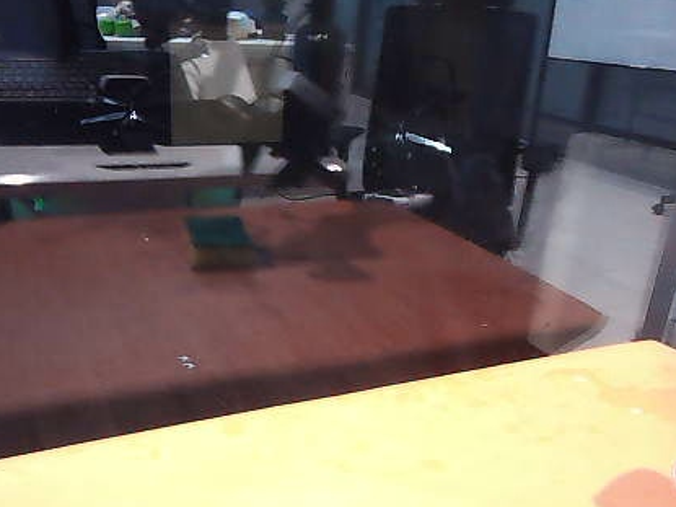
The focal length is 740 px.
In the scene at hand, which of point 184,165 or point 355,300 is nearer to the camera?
point 355,300

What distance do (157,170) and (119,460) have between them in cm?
67.2

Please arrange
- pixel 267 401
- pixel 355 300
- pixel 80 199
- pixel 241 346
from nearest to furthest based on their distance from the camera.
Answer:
pixel 267 401, pixel 241 346, pixel 355 300, pixel 80 199

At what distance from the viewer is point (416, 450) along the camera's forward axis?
51.6 cm

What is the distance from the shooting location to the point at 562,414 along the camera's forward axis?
1.916 ft

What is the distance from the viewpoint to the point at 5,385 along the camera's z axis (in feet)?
1.810

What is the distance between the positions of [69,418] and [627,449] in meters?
0.406

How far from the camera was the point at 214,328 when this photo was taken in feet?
2.234

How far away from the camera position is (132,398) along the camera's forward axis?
1.809 ft

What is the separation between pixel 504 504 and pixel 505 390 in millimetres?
157

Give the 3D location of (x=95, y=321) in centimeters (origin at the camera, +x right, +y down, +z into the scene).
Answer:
(-22.6, 6.3, 67.4)

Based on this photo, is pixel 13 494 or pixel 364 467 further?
pixel 364 467

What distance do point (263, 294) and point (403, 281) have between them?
16.9 cm

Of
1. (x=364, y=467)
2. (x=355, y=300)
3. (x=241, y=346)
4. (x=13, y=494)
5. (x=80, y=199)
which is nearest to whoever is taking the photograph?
(x=13, y=494)

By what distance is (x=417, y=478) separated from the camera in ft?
1.589

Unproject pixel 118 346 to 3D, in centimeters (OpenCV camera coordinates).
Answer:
(-19.2, 8.1, 63.1)

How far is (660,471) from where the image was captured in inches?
20.48

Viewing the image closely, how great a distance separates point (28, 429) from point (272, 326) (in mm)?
255

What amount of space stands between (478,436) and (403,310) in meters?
0.235

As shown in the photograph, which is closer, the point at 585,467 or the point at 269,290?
the point at 585,467

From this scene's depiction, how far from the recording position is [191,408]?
55.0 cm

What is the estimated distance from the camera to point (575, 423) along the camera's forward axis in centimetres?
57.5

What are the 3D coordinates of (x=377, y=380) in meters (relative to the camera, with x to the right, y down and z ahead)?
(0.034, 0.109, 0.631)
